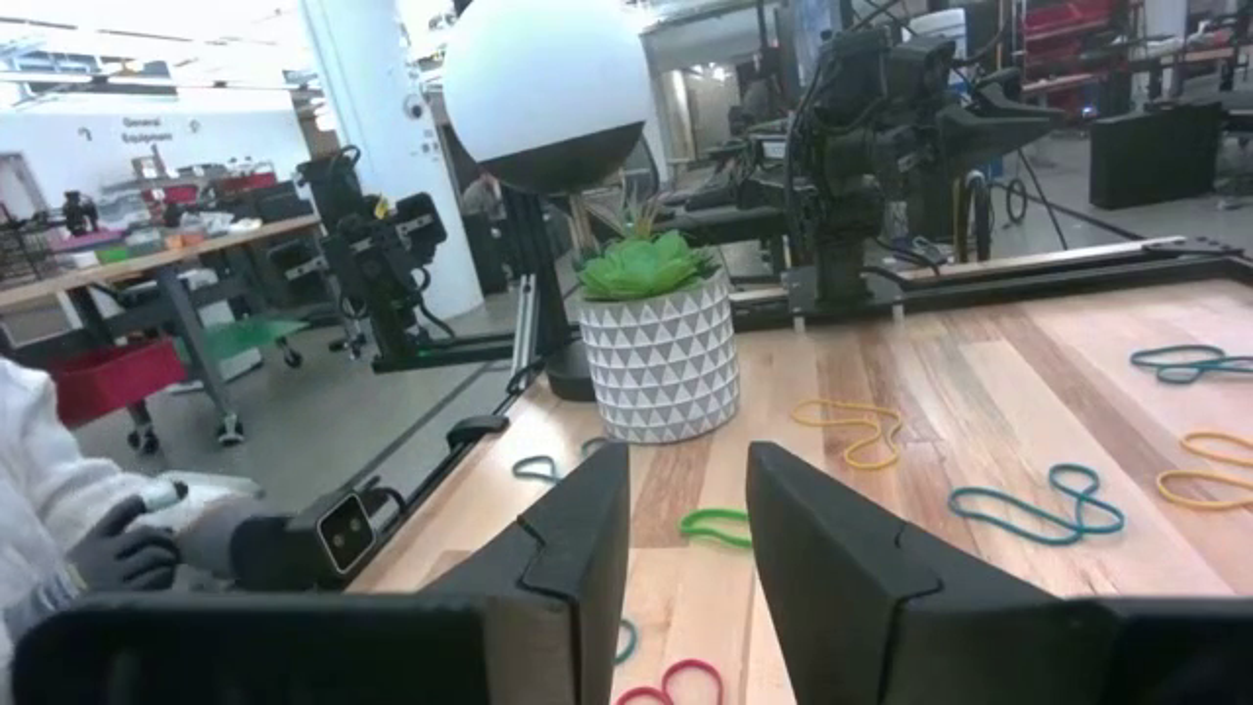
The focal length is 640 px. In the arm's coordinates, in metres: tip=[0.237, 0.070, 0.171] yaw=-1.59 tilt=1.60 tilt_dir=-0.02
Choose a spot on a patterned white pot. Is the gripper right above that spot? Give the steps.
Patterned white pot: pixel (658, 341)
Going straight down, the gripper lands: below the picture
Error right in the picture ~ -0.005 m
Error up in the picture ~ 0.384 m
Picture right, in the arm's axes = (cos(yaw), sin(yaw)) = (cos(-1.59), sin(-1.59)) = (-0.019, -1.000)
Picture up, in the arm's axes = (-sin(yaw), cos(yaw)) = (1.000, -0.019)
Move = error right * picture right + error up * picture up = -0.005 * (-0.019, -1.000) + 0.384 * (1.000, -0.019) = (0.384, -0.002) m
New position = tip + move = (0.237, 0.070) + (0.384, -0.002) = (0.621, 0.068) m
Distance to move = sqrt(0.384**2 + (-0.002)**2) = 0.384 m
Lined up (within 0.02 m)? 0.384 >= 0.02, so no
